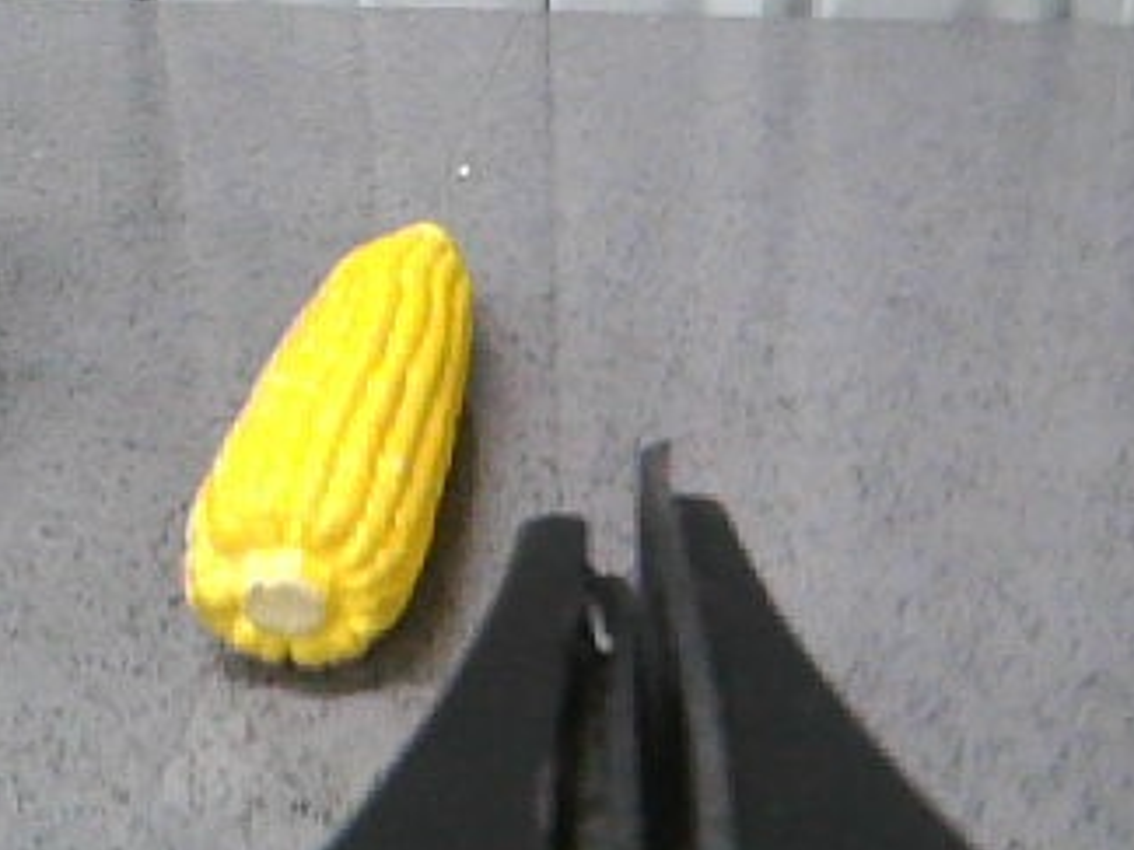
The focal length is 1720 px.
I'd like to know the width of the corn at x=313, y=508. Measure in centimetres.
4.8 centimetres

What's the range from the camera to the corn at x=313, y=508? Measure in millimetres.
359 millimetres

